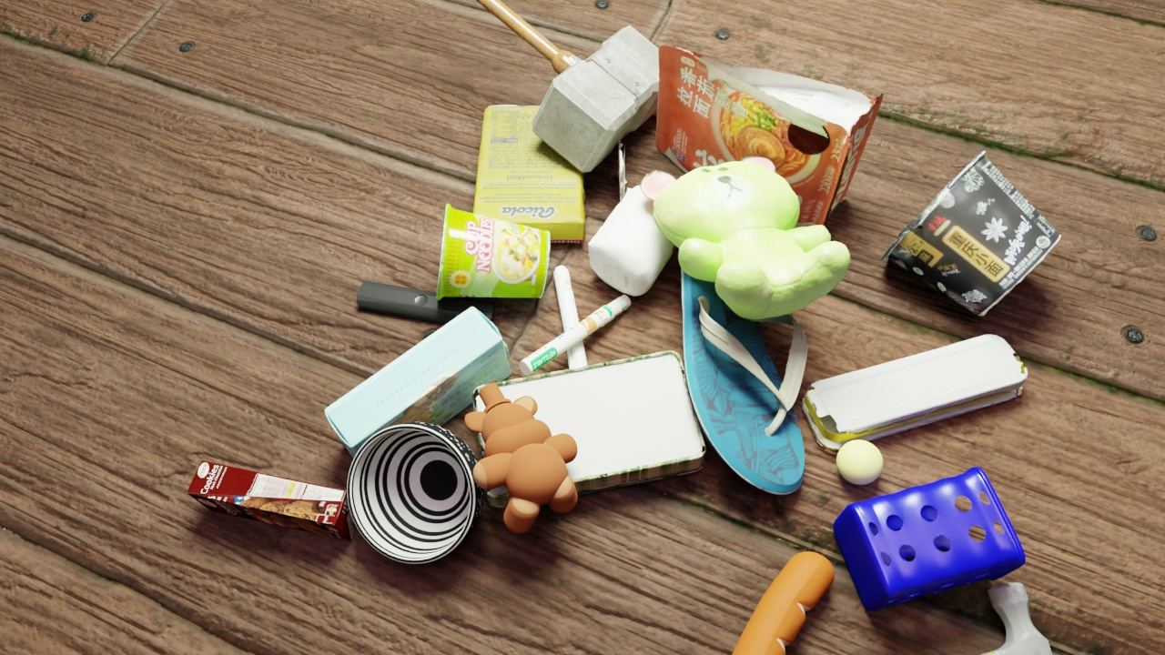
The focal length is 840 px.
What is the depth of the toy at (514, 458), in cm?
72.1
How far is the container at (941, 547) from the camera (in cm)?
69.6
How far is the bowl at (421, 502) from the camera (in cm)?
74.3
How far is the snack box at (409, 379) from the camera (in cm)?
79.2
